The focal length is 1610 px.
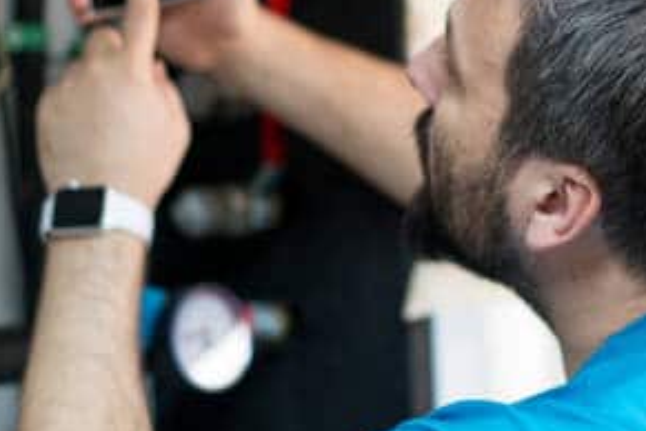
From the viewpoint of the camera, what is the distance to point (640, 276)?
104 cm

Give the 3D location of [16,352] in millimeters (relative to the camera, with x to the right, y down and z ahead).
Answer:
(-240, 107, 1298)

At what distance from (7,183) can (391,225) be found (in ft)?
1.16

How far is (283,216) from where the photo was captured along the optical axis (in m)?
1.40

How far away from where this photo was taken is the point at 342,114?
1319 millimetres

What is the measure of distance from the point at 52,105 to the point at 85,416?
0.28m

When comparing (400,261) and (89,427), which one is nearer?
(89,427)

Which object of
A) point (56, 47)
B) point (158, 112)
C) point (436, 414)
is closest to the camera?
point (436, 414)

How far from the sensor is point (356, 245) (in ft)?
4.38

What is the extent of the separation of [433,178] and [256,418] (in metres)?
0.40

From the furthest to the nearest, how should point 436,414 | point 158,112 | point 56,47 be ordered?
point 56,47 > point 158,112 > point 436,414

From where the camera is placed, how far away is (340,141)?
4.39 ft

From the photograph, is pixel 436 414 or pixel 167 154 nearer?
pixel 436 414

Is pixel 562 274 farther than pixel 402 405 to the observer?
No

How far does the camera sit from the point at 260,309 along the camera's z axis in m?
1.37

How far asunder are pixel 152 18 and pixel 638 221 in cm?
42

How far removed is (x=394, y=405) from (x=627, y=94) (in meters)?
0.42

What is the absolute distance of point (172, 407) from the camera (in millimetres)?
1475

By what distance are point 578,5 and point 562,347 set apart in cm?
25

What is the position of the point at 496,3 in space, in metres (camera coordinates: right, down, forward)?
(0.11, -0.14, 1.03)

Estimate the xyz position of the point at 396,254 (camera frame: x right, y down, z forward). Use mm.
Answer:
(59, 31, 1297)

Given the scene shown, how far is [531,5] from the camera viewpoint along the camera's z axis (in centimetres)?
101

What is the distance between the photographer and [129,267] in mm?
1147
